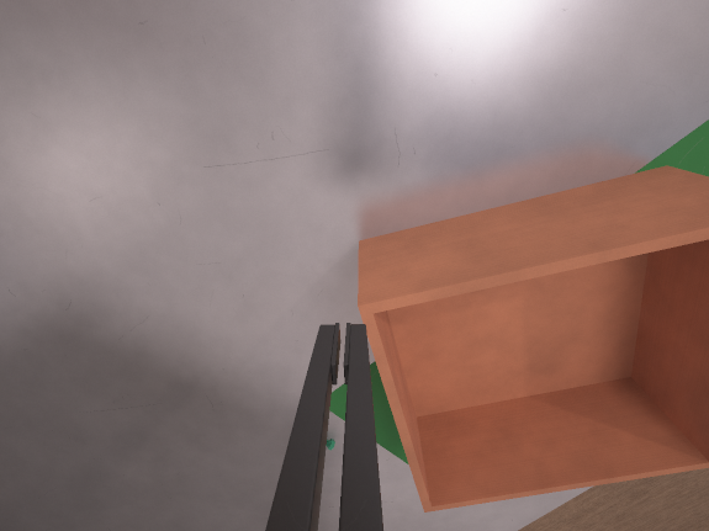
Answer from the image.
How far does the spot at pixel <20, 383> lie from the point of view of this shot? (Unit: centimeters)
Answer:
34.1 centimeters.
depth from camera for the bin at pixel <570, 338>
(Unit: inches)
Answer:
11.9 inches.
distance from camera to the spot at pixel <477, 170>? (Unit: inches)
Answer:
9.6 inches.
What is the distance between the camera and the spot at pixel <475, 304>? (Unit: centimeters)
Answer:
28.9 centimeters.
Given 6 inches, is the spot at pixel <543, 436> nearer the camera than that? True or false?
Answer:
False.
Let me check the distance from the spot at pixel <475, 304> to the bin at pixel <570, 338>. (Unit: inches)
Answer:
3.8 inches.
